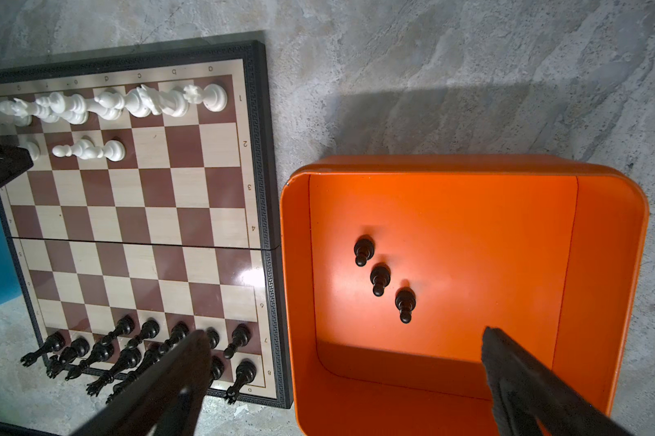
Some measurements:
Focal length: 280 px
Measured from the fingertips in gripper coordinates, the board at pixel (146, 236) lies 7 inches left, 2 inches down and 5 inches forward.
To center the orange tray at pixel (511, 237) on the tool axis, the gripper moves 5 inches right and 1 inch down.
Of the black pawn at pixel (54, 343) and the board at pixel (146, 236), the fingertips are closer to the board.
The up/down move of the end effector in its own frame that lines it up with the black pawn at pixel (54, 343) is 7 inches down.
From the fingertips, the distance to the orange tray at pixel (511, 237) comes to 6 inches.
